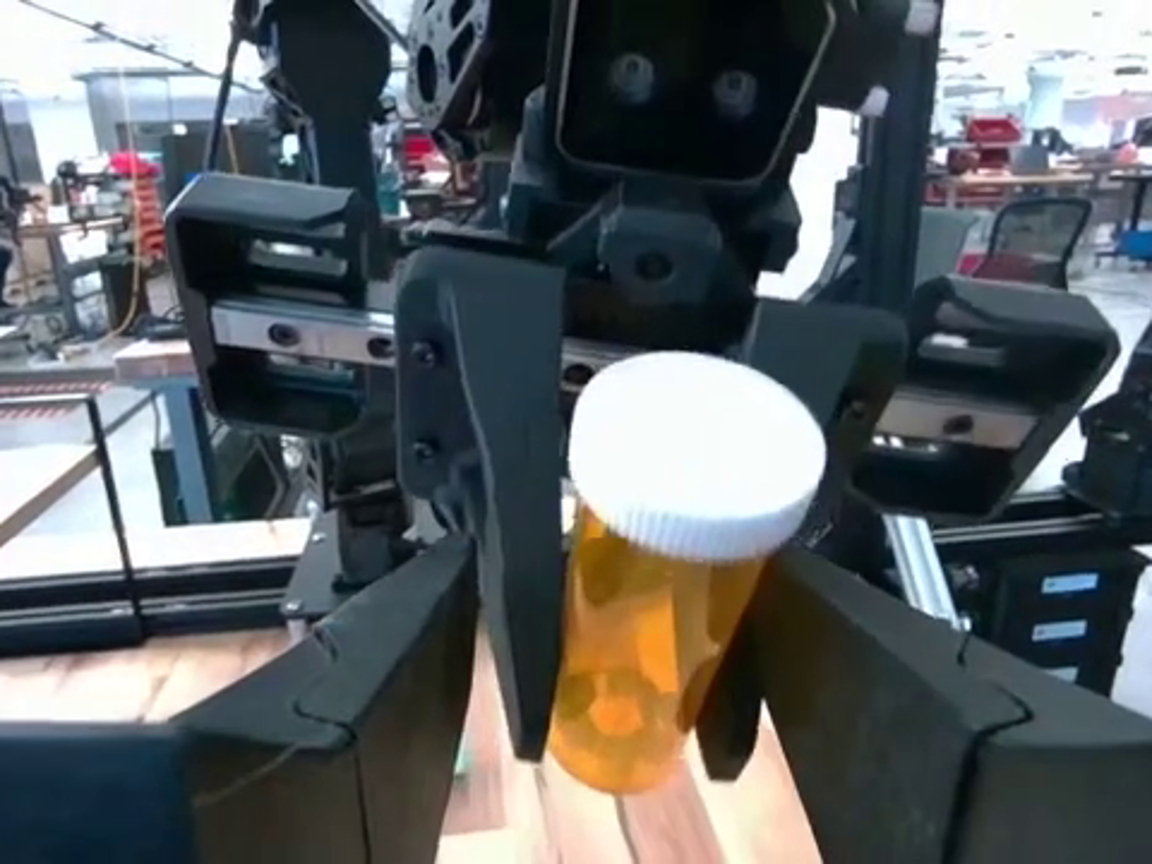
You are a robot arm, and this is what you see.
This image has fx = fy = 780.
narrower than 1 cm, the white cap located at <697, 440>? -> No.
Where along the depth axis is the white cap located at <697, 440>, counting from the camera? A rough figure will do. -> It's roughly 8 cm from the lens.
